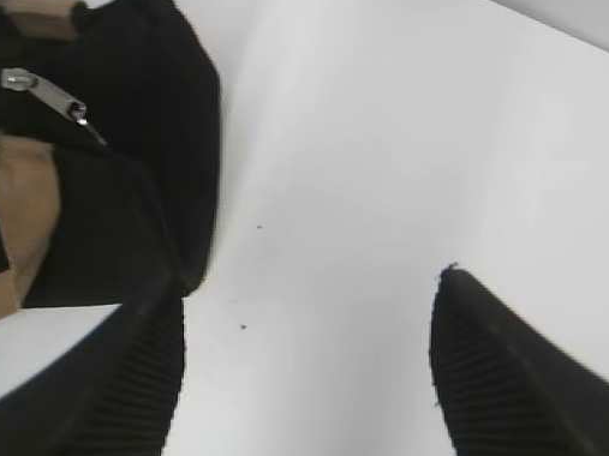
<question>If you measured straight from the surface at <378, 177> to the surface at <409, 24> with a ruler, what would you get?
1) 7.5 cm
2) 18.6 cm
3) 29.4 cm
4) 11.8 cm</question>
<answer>4</answer>
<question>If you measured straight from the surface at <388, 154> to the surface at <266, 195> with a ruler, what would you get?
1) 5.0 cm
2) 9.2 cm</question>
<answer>2</answer>
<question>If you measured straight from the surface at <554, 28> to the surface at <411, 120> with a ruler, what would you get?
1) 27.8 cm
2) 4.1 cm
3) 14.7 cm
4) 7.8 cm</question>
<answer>3</answer>
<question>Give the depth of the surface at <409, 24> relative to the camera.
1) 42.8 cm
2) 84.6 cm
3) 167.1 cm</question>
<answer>1</answer>
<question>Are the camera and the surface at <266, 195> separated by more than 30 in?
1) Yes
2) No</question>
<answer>2</answer>
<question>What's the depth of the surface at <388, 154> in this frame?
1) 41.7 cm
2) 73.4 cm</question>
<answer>1</answer>
